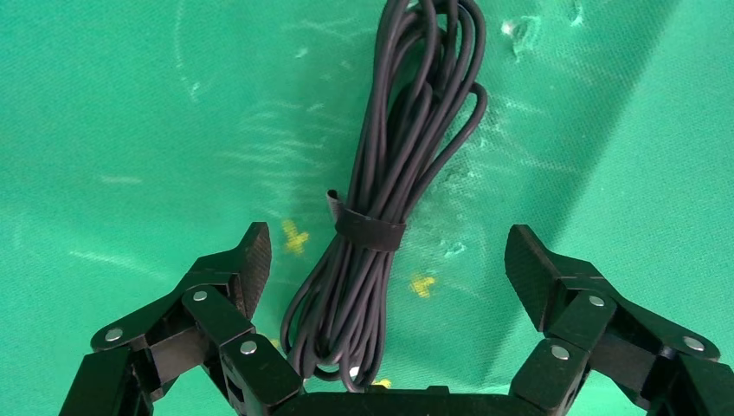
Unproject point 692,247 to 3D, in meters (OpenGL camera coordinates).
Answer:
(0.145, -0.016, -0.167)

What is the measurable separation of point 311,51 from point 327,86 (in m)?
0.015

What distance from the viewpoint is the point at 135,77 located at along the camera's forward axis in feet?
0.520

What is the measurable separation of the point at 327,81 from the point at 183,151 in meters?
0.071

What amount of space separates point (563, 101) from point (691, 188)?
0.069m

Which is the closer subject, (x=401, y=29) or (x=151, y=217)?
(x=401, y=29)

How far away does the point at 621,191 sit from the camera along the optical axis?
162 millimetres

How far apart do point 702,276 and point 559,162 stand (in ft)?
0.284

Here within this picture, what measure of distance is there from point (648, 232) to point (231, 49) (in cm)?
19.7

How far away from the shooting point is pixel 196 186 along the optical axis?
16.9 cm

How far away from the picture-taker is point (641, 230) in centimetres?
16.6

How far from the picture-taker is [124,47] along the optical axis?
156mm

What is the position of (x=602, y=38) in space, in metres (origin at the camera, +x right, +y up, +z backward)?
(0.094, 0.069, -0.149)

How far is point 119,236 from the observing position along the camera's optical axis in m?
0.175

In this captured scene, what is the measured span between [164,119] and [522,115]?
0.502 feet

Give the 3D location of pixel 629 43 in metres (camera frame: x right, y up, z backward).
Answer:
(0.105, 0.067, -0.149)

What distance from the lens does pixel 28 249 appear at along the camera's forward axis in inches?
7.00

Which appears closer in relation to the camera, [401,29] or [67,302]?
[401,29]

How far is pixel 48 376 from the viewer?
19.5 cm

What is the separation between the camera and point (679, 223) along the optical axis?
165 millimetres
